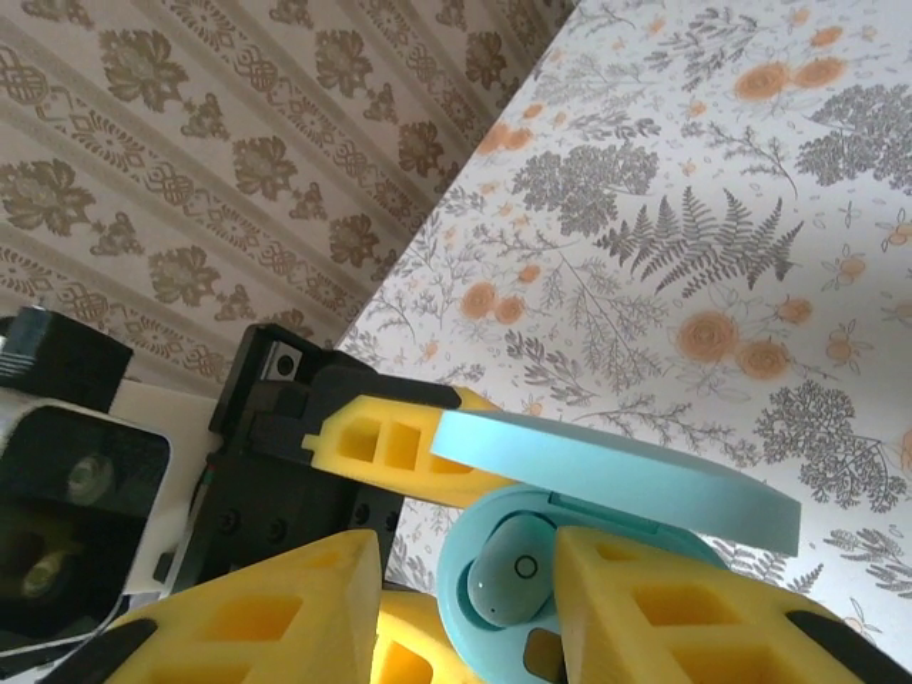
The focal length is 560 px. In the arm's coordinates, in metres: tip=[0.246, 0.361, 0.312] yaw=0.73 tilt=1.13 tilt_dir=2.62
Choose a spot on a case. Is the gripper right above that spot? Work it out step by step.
Case: at (470, 599)
Spot straight below the gripper: (515, 570)
Error right in the image: about -0.010 m
Error up in the image: about -0.004 m
Image right, in the arm's axes = (cos(yaw), sin(yaw)) = (cos(0.73), sin(0.73)) = (0.745, 0.667)
Image up, in the arm's axes = (-sin(yaw), cos(yaw)) = (-0.667, 0.745)
Move = error right * image right + error up * image up = -0.010 * (0.745, 0.667) + (-0.004) * (-0.667, 0.745) = (-0.005, -0.010) m
New position = tip + move = (0.246, 0.361) + (-0.005, -0.010) = (0.241, 0.351) m
Length of the move = sqrt((-0.005)^2 + (-0.010)^2) = 0.011 m
Lined up (within 0.02 m)? 0.011 < 0.02, so yes
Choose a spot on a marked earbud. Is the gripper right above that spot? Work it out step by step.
Marked earbud: at (513, 570)
Spot straight below the gripper: (515, 570)
Error right in the image: about -0.001 m
Error up in the image: about 0.000 m
Image right, in the arm's axes = (cos(yaw), sin(yaw)) = (cos(0.73), sin(0.73)) = (0.745, 0.667)
Image up, in the arm's axes = (-sin(yaw), cos(yaw)) = (-0.667, 0.745)
Move = error right * image right + error up * image up = -0.001 * (0.745, 0.667) + 0.000 * (-0.667, 0.745) = (-0.001, -0.001) m
New position = tip + move = (0.246, 0.361) + (-0.001, -0.001) = (0.245, 0.360) m
Length of the move = sqrt((-0.001)^2 + (-0.001)^2) = 0.001 m
Lined up (within 0.02 m)? 0.001 < 0.02, so yes
